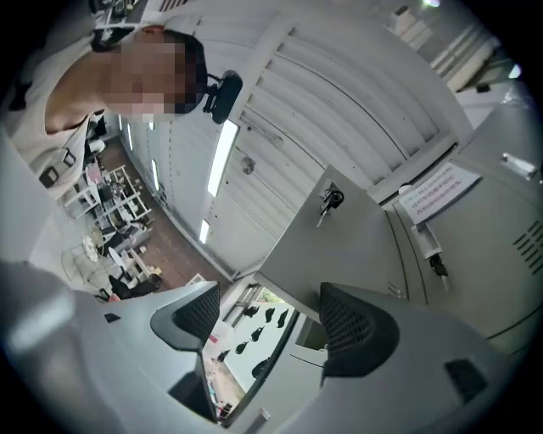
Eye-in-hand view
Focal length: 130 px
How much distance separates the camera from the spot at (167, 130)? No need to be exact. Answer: About 216 centimetres from the camera.
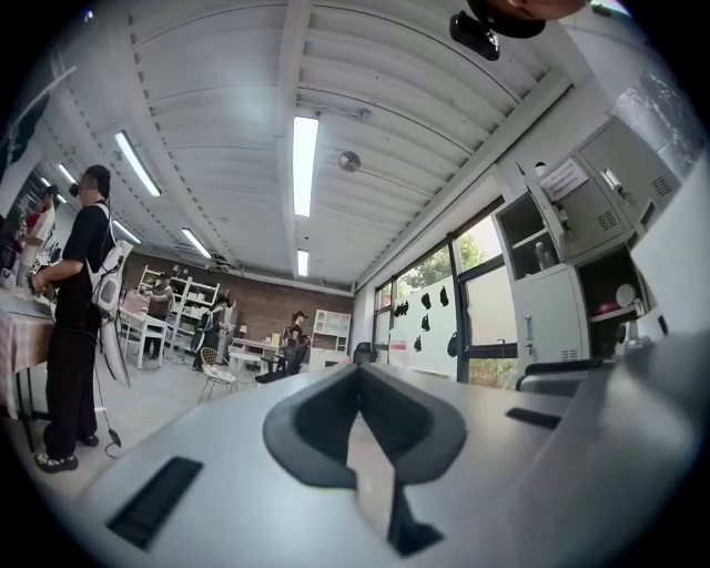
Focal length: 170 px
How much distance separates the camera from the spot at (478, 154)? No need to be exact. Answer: About 118 centimetres from the camera.
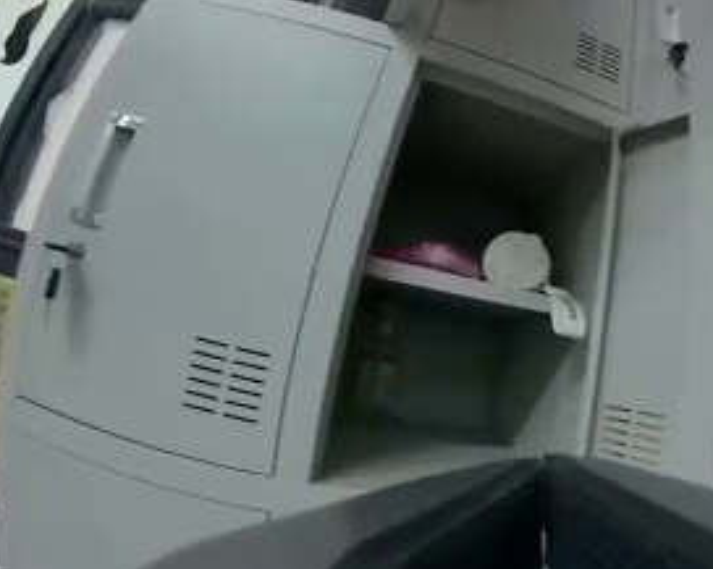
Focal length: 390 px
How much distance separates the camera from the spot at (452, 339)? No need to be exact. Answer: About 71 centimetres from the camera.
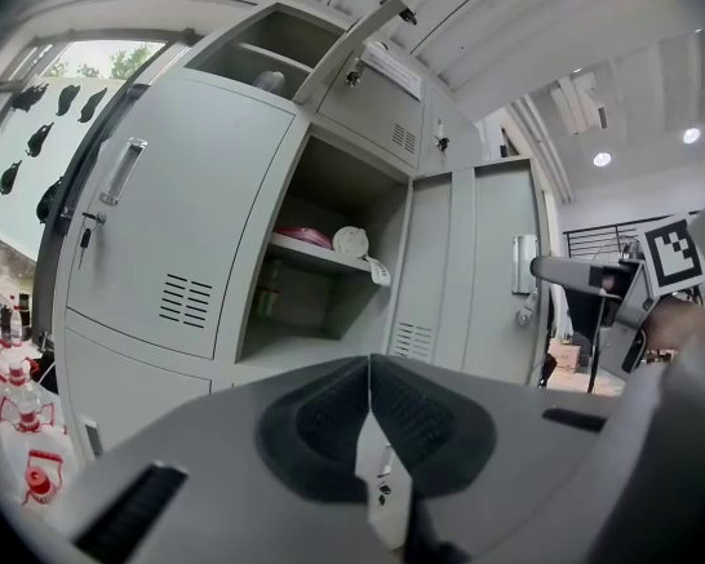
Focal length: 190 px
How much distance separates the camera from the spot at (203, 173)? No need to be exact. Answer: About 22 centimetres from the camera.
